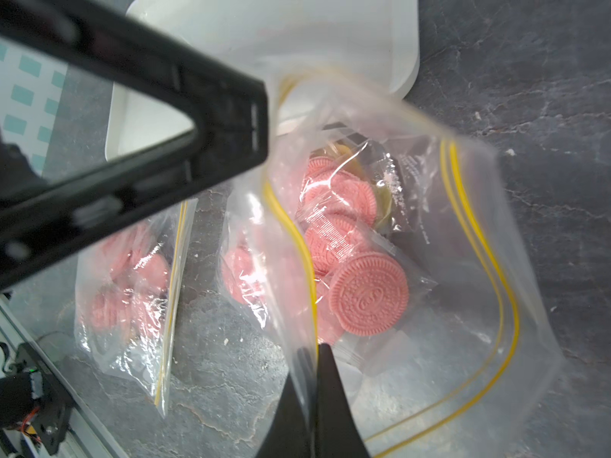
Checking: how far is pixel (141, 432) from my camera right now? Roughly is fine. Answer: 29 cm.
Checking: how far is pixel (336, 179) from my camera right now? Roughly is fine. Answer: 18 cm.
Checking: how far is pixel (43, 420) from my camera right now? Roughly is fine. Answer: 37 cm.
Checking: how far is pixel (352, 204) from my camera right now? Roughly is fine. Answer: 17 cm.
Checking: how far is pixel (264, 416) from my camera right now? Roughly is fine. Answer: 22 cm.
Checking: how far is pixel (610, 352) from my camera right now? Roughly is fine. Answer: 13 cm.
